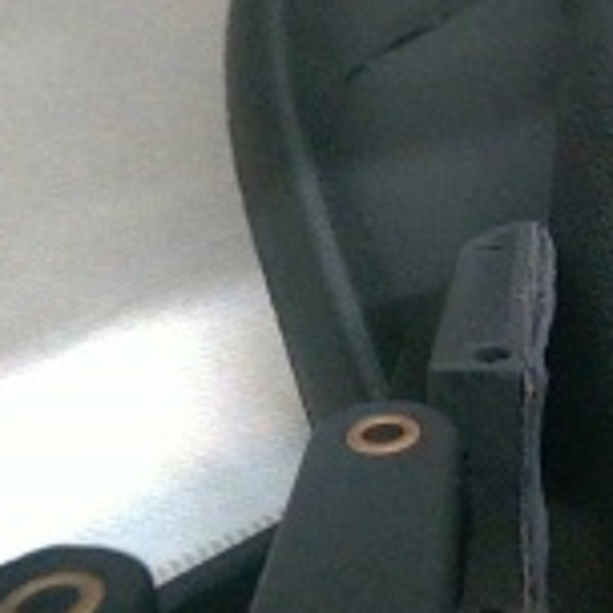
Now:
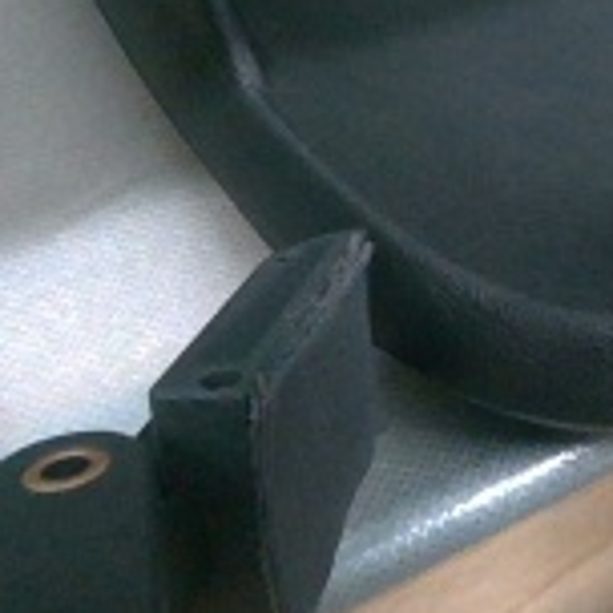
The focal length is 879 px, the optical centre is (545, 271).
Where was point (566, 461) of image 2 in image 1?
hidden
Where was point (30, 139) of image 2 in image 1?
[32, 252]
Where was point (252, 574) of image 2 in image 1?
on the gripper
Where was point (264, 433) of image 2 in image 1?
on the gripper
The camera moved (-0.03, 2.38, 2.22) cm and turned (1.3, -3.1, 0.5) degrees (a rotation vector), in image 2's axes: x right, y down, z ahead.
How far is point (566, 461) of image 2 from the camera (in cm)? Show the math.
Same point in image 1: hidden, so can't triangulate
Estimated depth ≈ 12.1 cm
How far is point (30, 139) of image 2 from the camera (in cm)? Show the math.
Same point in image 1: (32, 252)
Lens distortion: small
With the camera's turn undone = (32, 252) rotated by (-1.3, 3.1, -0.5) degrees = (94, 276)
Parallax in y = 276 - 139 = 137 px
Pixels from centre = 276 - 271 = 5 px
Depth = (focal length * move down - pixels from centre * move ahead) / parallax = (879 * 2.38 - 5 * 2.22) / 137 = (2092.02 - 11.1) / 137 = 2080.92 / 137 = 15.2 cm
